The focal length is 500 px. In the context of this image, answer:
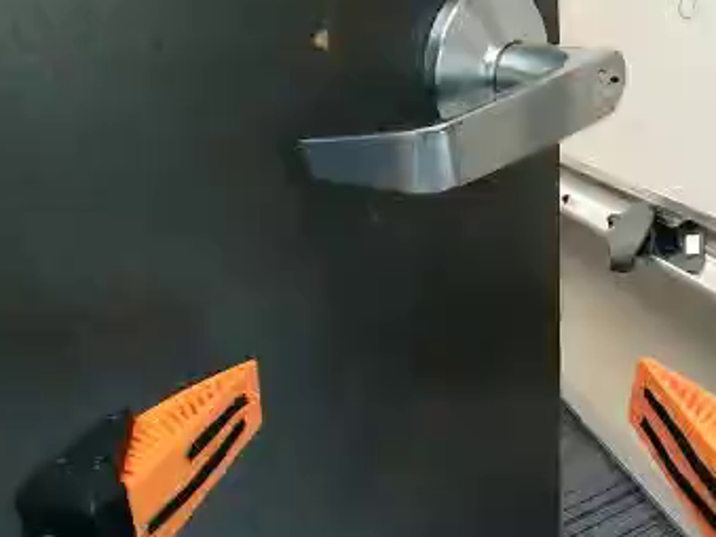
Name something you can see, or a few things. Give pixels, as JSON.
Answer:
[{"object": "shiny silver metal handle", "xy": [455, 149]}]

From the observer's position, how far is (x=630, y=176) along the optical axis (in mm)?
739

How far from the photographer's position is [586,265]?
1.11 metres

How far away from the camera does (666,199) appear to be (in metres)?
0.68

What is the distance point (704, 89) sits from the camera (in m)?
0.57

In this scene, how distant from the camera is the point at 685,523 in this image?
937 mm

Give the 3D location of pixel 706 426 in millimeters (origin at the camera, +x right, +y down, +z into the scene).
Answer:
(96, 44, 128)

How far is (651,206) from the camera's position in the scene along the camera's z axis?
654 millimetres

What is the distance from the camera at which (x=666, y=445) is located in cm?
14.8

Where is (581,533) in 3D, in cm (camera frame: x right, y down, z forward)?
(46.5, 55.3, 100.8)

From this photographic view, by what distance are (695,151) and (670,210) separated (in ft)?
0.30

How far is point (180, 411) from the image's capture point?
0.15 m

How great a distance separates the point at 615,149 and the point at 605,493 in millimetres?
768
